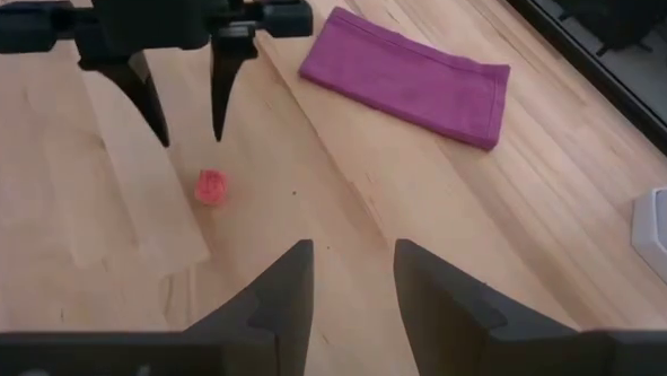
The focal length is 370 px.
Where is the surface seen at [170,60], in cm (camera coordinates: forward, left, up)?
(37.5, 17.0, 13.3)

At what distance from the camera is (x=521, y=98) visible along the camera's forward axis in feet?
1.488

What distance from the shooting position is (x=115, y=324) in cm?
25.5

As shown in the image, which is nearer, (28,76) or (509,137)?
(28,76)

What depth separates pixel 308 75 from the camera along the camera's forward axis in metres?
0.394

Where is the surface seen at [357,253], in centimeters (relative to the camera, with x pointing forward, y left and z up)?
(31.6, -2.0, -5.7)

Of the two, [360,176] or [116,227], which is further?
[360,176]

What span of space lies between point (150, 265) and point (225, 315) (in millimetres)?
252

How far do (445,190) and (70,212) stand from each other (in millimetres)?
332

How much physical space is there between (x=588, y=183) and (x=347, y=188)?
278 mm

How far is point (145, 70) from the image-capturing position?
244mm

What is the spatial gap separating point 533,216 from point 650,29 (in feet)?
7.948

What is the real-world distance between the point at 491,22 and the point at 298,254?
54.5 cm

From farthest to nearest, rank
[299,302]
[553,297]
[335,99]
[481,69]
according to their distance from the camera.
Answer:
1. [481,69]
2. [335,99]
3. [553,297]
4. [299,302]

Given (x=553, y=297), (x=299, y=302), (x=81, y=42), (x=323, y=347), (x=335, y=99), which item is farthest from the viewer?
(x=335, y=99)

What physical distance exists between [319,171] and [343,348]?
156mm

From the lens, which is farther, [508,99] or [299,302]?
[508,99]

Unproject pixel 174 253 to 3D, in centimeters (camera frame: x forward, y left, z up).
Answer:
(28.6, 12.7, -5.2)

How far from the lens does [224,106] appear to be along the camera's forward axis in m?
0.262

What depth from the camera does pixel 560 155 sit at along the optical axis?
1.380ft

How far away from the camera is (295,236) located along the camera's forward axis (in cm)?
31.2

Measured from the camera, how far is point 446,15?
503 millimetres

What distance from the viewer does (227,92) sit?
0.829 ft
